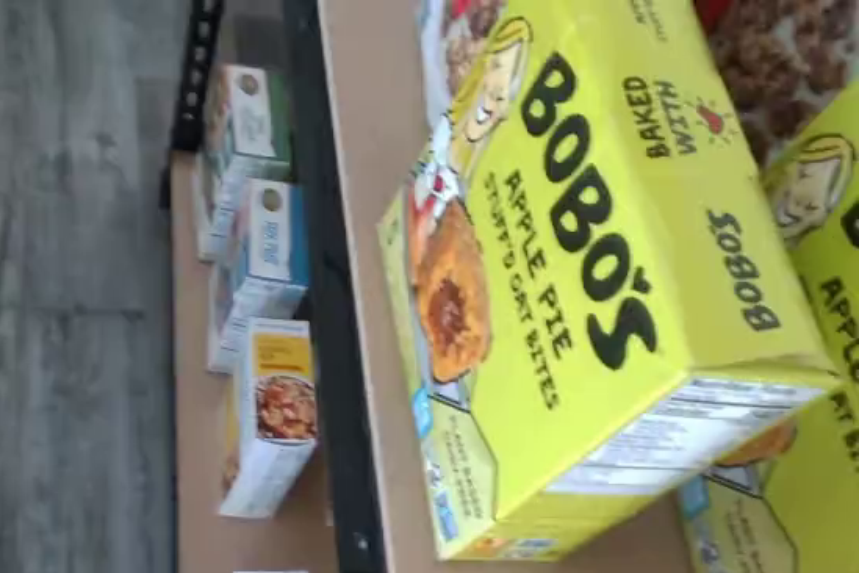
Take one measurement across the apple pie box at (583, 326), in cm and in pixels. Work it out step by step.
Actual span ≈ 15.8 cm
Endpoints: (479, 54), (650, 498)
Apparent span = √((650 - 479)² + (498 - 54)²) = 476 px
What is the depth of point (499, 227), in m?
0.304
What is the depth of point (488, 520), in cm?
31.0
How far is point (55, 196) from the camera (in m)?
1.256
